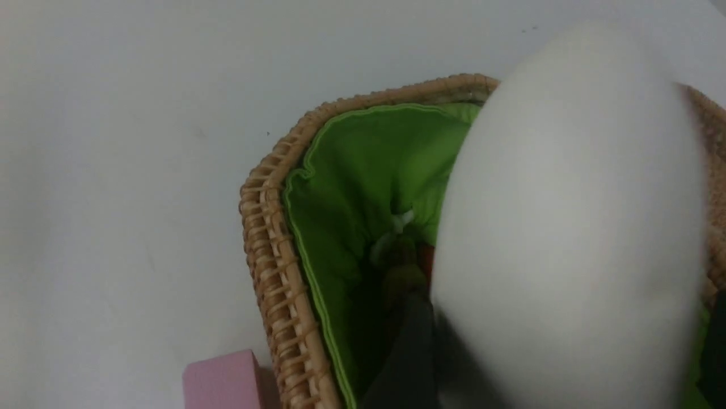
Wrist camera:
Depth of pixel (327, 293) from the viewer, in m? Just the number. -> 0.206
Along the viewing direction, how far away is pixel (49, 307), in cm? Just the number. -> 32.7
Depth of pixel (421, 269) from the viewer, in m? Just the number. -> 0.284
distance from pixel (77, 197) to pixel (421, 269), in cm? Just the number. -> 26.0
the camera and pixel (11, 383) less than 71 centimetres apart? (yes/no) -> yes
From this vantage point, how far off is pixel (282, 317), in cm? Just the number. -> 19.3
